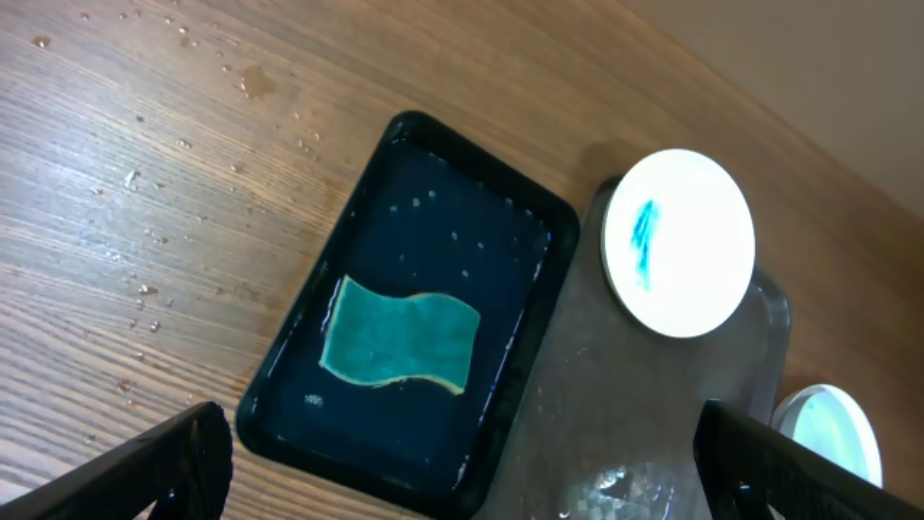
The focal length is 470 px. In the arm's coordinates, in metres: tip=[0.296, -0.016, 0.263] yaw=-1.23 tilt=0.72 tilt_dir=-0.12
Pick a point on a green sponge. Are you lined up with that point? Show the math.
Green sponge: pixel (399, 338)
Where the gripper would land if lowered vertically: (326, 366)
Gap right in the image ≈ 0.051 m
Gap up in the image ≈ 0.021 m
Image right, in the arm's axes = (cos(yaw), sin(yaw)) = (cos(-1.23), sin(-1.23)) = (0.334, -0.942)
Image up, in the arm's axes = (-sin(yaw), cos(yaw)) = (0.942, 0.334)
Move = gap right × image right + gap up × image up = 0.051 × (0.334, -0.942) + 0.021 × (0.942, 0.334) = (0.037, -0.041) m
Target = tip + move = (0.296, -0.016) + (0.037, -0.041) = (0.333, -0.057) m
Distance to move = √(0.037² + (-0.041)²) = 0.055 m
Lined up (within 0.02 m)? 0.055 ≥ 0.02, so no
